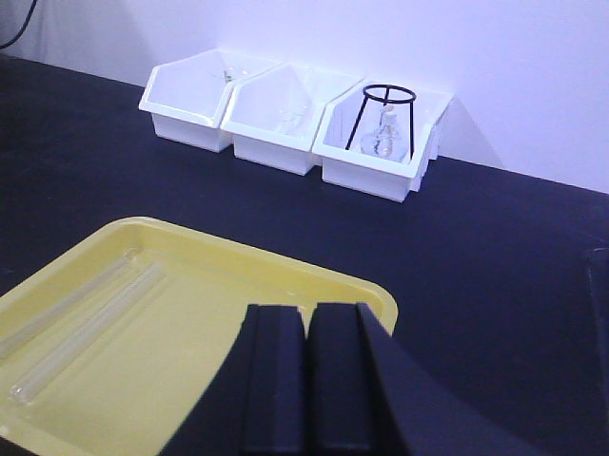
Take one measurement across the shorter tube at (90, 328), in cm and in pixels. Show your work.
Physical size: about 18.5 cm
Edge pixels: (14, 400), (158, 265)
Size in the image = sqrt((158 - 14)^2 + (400 - 265)^2) = 197 px
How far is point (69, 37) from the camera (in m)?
1.096
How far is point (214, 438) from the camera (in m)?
0.071
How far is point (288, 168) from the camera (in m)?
0.746
